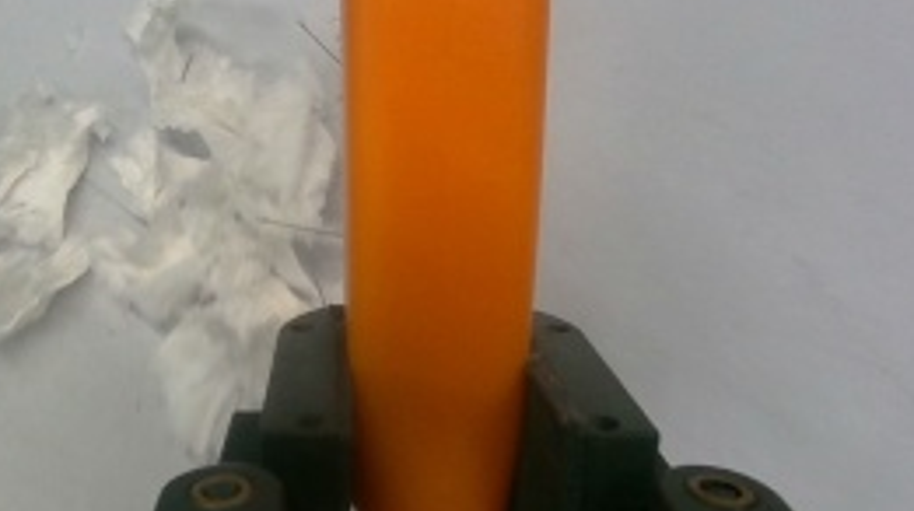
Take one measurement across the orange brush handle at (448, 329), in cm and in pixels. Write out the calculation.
Physical size ≈ 2.0 cm
Edge pixels: (351, 329), (527, 329)
Size in the image = 527 - 351 = 176 px
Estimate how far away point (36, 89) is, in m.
0.268
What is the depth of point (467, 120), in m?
0.081
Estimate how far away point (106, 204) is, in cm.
24.6
